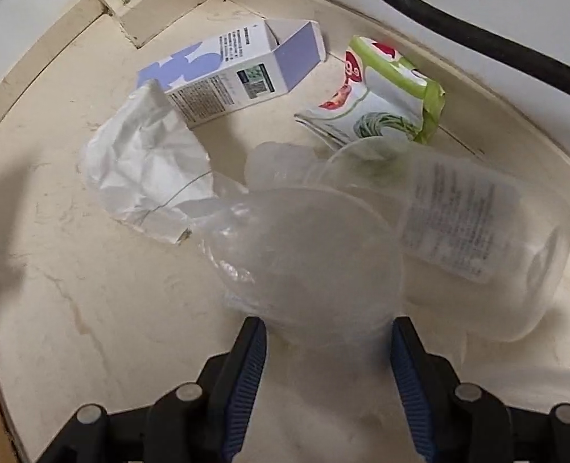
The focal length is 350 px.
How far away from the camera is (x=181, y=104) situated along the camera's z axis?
0.597 ft

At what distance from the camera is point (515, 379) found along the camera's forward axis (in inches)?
4.43

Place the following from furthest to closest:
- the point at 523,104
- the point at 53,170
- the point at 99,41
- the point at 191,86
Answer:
the point at 99,41 > the point at 53,170 > the point at 191,86 > the point at 523,104

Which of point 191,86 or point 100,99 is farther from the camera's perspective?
point 100,99

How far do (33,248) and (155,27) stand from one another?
20.7 cm

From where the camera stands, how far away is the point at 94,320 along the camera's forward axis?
0.586ft

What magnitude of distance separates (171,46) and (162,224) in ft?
0.57

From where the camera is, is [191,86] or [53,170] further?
[53,170]

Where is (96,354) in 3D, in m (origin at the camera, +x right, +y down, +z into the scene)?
(-0.110, 0.069, 0.171)

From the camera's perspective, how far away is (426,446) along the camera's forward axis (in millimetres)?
65

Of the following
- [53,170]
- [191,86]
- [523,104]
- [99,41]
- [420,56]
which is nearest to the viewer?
[523,104]

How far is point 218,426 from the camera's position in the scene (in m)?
0.07

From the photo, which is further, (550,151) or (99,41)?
(99,41)

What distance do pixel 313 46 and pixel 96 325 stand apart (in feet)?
0.67

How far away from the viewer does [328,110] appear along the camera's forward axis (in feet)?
0.59

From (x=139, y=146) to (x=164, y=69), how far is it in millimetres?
82

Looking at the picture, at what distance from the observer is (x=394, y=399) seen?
0.13m

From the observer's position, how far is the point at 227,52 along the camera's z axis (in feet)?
0.56

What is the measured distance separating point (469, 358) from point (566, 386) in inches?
1.99

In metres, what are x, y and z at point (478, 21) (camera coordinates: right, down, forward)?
(0.062, -0.071, 0.088)

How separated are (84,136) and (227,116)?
132 mm

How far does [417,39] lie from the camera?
131 millimetres

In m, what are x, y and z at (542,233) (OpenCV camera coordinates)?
(0.098, 0.001, 0.107)
